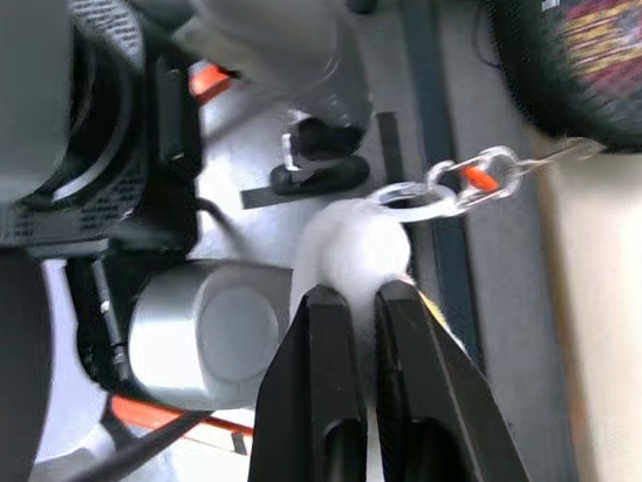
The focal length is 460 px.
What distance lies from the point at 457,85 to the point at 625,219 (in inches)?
29.92

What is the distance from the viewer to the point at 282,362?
0.076m

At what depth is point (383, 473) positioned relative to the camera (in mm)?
79

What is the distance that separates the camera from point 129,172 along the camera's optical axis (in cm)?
18.3

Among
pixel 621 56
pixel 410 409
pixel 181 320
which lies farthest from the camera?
pixel 181 320

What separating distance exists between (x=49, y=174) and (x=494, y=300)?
2.412ft

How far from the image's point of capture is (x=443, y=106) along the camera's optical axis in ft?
2.886

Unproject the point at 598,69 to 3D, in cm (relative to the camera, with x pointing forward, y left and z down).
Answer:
(17.1, -10.1, -6.2)

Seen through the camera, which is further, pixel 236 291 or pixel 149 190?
pixel 236 291

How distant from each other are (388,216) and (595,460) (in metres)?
0.153

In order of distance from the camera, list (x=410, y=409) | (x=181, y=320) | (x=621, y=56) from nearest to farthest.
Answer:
(x=410, y=409) < (x=621, y=56) < (x=181, y=320)

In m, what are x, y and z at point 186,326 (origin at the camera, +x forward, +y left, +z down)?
(0.237, 0.069, 0.044)

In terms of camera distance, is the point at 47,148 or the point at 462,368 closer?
the point at 462,368

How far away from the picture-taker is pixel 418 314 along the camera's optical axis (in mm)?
79

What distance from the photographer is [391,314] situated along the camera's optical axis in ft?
0.261

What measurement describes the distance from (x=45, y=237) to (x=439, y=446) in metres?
0.172

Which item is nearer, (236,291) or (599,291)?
(599,291)

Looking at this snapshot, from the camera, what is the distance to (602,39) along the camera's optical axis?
0.172 meters

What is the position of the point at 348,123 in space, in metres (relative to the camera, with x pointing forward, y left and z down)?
(0.537, -0.032, -0.135)

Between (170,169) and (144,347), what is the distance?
0.098m

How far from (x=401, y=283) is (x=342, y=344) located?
0.077ft

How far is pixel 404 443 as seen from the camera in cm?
6.5

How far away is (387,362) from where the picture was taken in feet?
0.242
